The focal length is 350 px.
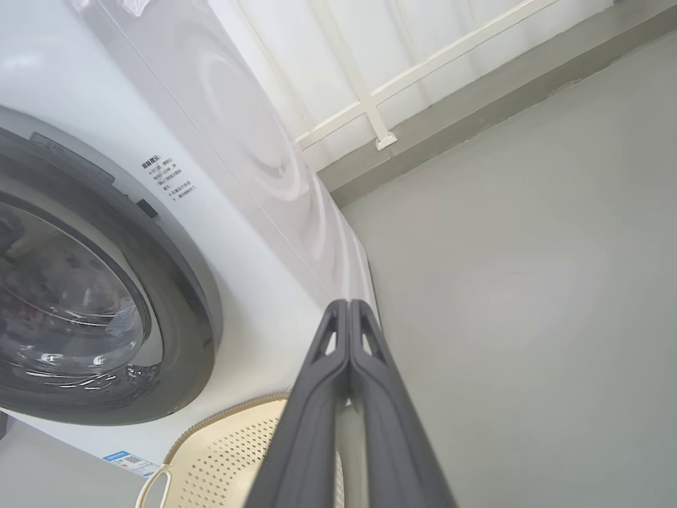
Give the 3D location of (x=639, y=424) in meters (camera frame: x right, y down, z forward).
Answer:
(0.364, 0.205, 0.391)

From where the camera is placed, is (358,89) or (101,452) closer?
(101,452)

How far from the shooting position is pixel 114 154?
1.101ft

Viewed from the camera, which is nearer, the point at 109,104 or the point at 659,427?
the point at 109,104

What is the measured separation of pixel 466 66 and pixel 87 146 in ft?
4.236

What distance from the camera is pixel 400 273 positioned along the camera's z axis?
833 mm

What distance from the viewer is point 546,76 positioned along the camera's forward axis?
3.452 ft

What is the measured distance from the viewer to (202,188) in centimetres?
35.9

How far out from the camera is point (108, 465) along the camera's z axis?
2.779 ft

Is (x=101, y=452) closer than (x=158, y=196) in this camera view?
No

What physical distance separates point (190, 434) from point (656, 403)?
0.688 m

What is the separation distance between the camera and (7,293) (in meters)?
0.445

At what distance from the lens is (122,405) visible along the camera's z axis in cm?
49.6

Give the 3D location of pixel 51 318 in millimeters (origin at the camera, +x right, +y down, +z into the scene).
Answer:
(-416, 93, 483)

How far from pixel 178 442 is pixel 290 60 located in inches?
45.38

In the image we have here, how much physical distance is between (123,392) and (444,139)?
1.094 metres

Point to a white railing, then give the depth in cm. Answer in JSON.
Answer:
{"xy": [374, 106], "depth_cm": 122.8}

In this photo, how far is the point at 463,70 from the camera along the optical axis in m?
1.275
